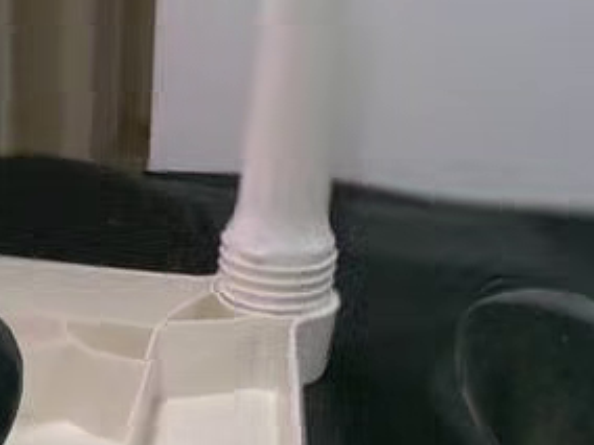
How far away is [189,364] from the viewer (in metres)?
0.327

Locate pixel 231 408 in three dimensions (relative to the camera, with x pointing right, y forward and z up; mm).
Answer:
(-25, 318, -70)

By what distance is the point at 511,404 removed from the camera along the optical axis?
3.67 inches

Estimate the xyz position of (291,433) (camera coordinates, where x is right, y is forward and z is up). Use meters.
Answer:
(-0.002, 0.290, -0.072)

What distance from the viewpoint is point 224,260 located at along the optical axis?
34.8 cm

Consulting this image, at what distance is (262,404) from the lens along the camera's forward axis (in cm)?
32.1

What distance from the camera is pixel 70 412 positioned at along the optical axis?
0.322 meters

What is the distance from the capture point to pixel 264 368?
0.329 metres

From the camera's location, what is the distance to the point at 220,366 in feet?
1.074

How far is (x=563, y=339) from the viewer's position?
0.283 feet

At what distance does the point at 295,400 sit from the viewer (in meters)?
0.306
